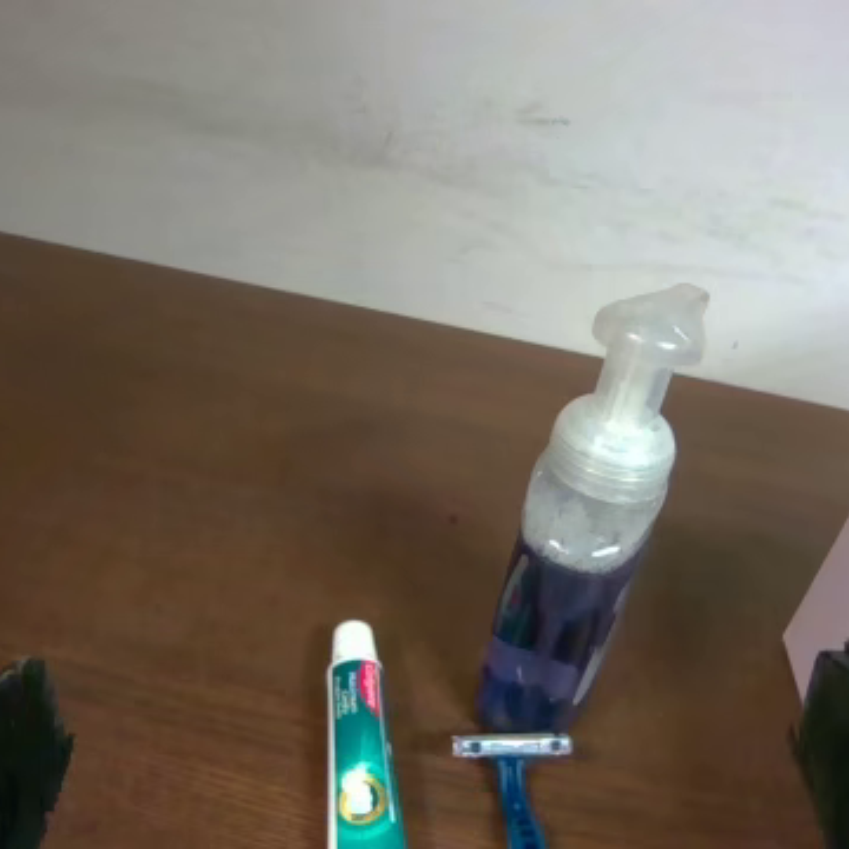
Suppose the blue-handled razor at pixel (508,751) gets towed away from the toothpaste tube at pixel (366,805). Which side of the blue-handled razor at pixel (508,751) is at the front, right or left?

right

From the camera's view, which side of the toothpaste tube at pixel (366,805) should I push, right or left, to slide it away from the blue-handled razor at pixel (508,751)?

right

